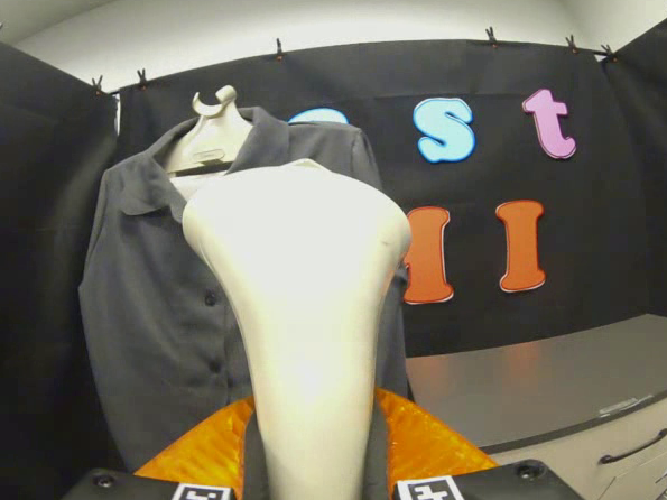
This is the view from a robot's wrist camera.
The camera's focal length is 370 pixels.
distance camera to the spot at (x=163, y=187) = 45.0 cm
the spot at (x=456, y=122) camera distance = 112.3 cm
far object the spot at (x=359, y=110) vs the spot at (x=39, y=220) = the spot at (x=359, y=110)
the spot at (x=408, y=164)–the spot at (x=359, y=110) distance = 27.5 cm
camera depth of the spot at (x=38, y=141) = 82.9 cm
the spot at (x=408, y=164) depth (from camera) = 113.7 cm
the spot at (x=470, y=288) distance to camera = 111.3 cm
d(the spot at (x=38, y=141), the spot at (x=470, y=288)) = 148.6 cm
